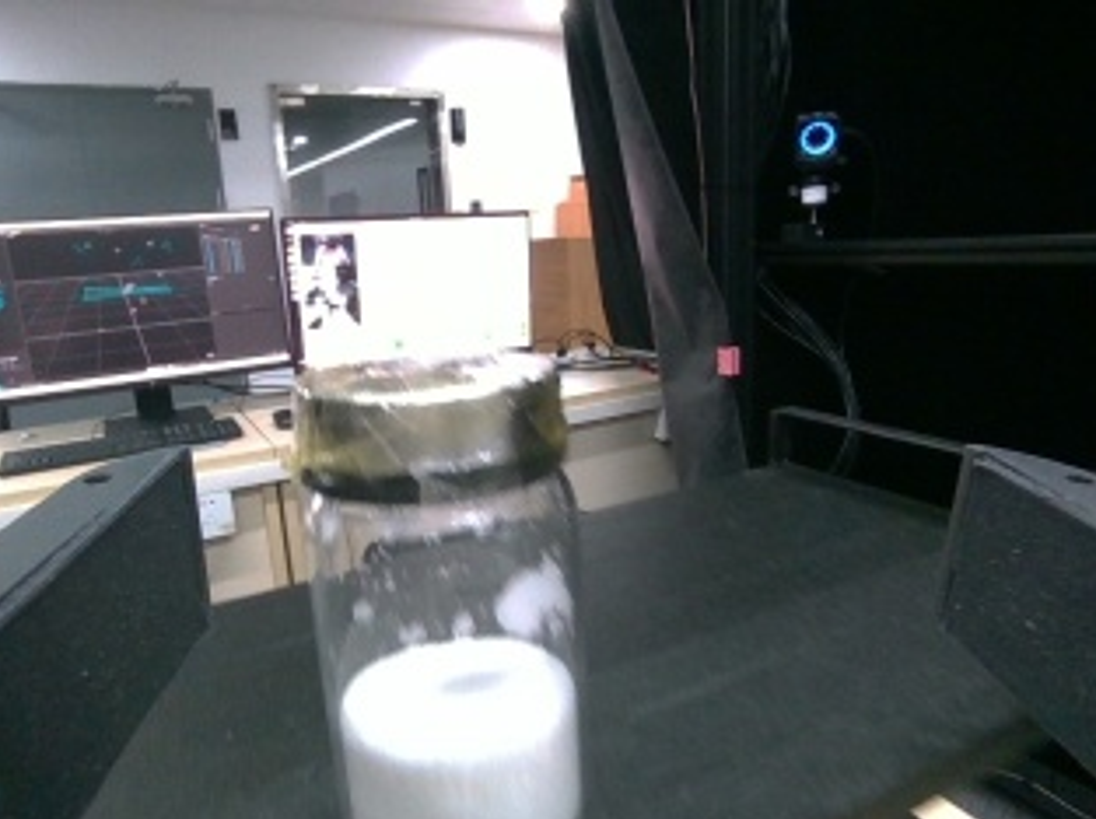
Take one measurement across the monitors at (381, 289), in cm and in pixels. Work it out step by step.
Actual span ~ 57.9 cm
Opposite edges: (289, 293), (527, 285)
Span in the image = sqrt((527 - 289)**2 + (293 - 285)**2) = 238 px
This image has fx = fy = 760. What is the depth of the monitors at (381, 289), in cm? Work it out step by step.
Depth = focal length * actual span / span in the image = 760 * 57.9 / 238 = 184.9 cm
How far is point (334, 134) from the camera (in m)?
4.02
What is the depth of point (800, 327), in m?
1.50
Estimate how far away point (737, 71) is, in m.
1.31
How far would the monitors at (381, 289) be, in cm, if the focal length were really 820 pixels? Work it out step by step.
Depth = focal length * actual span / span in the image = 820 * 57.9 / 238 = 199.5 cm
